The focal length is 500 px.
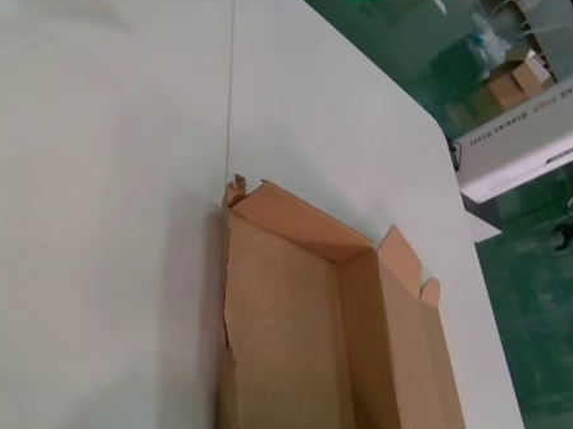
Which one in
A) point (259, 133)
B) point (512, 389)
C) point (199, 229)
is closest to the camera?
point (199, 229)

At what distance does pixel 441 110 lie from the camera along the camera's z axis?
3.561m

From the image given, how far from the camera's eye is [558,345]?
124.57 inches

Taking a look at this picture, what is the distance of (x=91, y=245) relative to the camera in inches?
14.52

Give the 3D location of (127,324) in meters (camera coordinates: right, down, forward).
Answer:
(-0.117, 0.081, 0.359)

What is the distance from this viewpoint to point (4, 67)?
388 millimetres

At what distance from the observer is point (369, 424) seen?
469 mm

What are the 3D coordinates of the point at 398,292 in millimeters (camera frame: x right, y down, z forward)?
(128, 91, 587)

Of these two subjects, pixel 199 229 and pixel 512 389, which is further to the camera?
pixel 512 389

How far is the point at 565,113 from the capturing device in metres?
2.075

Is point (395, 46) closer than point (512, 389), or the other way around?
point (512, 389)

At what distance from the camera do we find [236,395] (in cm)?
34.6

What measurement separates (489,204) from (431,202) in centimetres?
175.5

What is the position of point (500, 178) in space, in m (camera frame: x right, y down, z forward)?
(0.912, -0.151, 2.211)

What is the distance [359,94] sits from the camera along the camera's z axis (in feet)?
2.812

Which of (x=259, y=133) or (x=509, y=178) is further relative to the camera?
(x=509, y=178)

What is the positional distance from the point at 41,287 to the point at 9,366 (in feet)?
0.188

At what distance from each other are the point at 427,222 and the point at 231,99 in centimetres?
39.9

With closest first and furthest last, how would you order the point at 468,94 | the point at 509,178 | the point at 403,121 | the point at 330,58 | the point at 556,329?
the point at 330,58 < the point at 403,121 < the point at 509,178 < the point at 556,329 < the point at 468,94

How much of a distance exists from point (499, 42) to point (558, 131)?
3.110 m

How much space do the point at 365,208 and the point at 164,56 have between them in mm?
327

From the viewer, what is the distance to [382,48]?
3331 mm

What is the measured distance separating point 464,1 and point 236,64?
18.063 feet
